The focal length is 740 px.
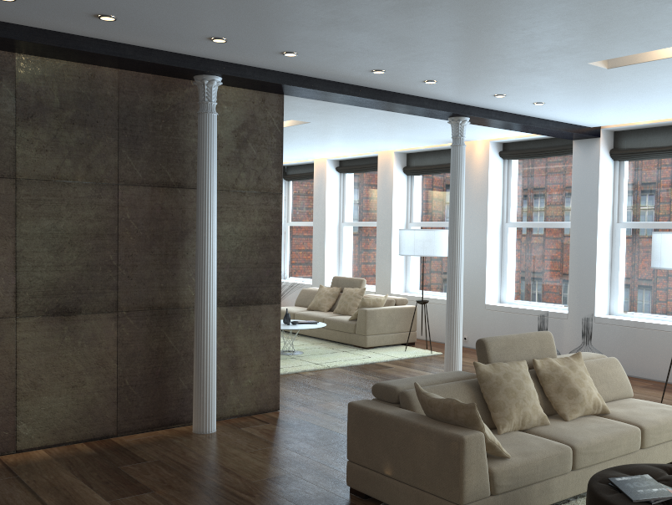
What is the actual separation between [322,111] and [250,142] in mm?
1874

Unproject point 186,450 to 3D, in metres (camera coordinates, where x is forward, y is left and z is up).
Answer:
(5.59, 1.13, -1.49)

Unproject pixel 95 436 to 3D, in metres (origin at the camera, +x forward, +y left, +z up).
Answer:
(5.82, 1.88, -1.43)

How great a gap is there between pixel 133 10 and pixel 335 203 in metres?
9.25

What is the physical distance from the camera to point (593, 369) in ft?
18.6

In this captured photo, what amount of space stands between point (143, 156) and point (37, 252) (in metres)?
1.12

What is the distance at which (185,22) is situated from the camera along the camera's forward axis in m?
4.83

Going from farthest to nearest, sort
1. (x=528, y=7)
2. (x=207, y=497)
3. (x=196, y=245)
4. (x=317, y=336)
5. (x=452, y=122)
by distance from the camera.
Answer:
(x=317, y=336)
(x=452, y=122)
(x=196, y=245)
(x=207, y=497)
(x=528, y=7)

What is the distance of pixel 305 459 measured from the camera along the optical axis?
17.7 feet

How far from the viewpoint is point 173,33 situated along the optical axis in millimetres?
5129

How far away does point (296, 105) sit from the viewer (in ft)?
25.9

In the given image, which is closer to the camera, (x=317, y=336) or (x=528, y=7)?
(x=528, y=7)

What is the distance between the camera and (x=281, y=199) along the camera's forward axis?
680cm

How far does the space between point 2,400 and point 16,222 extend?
4.21 ft

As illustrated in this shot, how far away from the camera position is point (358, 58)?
18.7 ft

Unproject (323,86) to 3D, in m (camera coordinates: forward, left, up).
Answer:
(6.52, 0.11, 1.45)

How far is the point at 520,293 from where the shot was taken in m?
10.5

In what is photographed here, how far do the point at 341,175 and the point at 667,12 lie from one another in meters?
9.61

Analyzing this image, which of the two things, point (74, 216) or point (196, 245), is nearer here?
point (74, 216)

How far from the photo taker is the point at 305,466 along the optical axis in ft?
17.1

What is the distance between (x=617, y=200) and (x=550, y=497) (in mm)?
5801

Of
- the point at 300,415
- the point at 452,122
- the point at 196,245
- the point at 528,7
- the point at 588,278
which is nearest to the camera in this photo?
the point at 528,7

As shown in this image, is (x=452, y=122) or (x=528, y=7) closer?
(x=528, y=7)
